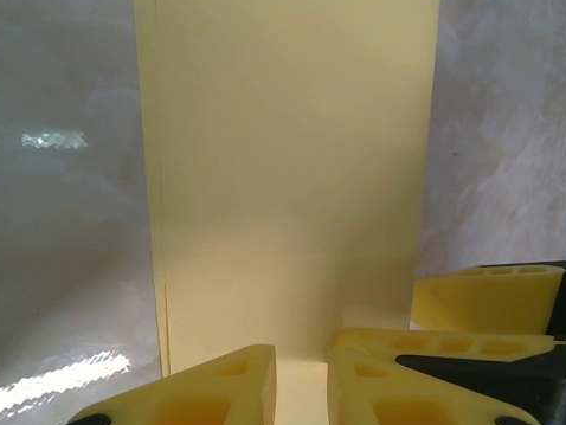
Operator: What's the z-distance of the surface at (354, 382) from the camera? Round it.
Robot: 7 cm
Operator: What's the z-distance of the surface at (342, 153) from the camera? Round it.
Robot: 13 cm
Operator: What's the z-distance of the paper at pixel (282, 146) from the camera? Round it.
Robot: 12 cm
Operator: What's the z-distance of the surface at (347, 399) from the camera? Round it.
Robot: 7 cm
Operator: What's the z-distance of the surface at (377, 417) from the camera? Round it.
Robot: 7 cm
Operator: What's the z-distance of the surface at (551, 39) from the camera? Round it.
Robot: 27 cm
